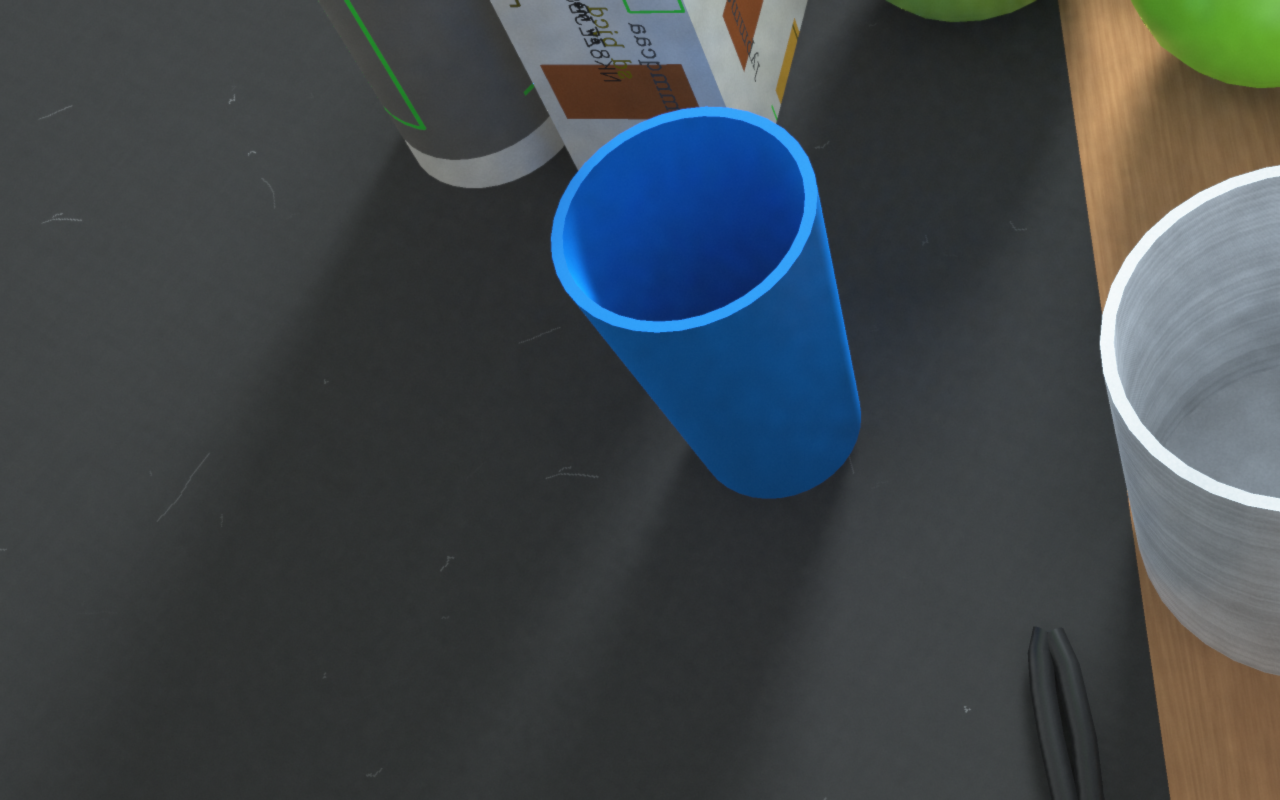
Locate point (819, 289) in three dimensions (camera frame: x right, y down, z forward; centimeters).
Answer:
(4.4, -2.7, 50.2)

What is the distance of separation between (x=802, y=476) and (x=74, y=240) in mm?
288

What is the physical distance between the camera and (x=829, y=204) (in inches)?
24.23

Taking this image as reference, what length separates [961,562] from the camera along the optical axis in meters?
0.54

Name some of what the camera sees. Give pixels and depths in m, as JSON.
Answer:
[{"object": "cup", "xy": [698, 252], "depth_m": 0.551}]

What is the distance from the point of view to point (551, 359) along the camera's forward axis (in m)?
0.62

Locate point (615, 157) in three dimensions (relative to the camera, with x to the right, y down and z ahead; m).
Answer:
(-0.006, -0.061, 0.518)

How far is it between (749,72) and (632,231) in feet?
0.33

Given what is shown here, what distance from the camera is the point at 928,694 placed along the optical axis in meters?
0.52

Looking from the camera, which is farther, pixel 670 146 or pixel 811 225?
pixel 670 146

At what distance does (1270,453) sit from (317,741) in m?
0.27

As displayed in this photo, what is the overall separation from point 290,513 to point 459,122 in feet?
0.43

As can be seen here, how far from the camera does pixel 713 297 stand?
56.5cm

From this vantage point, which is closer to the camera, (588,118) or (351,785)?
(351,785)

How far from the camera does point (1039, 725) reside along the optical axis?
0.51m

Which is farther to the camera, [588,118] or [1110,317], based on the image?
[588,118]

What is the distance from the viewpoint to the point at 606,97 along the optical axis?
1.979 ft

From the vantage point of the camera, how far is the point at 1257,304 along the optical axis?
513 millimetres
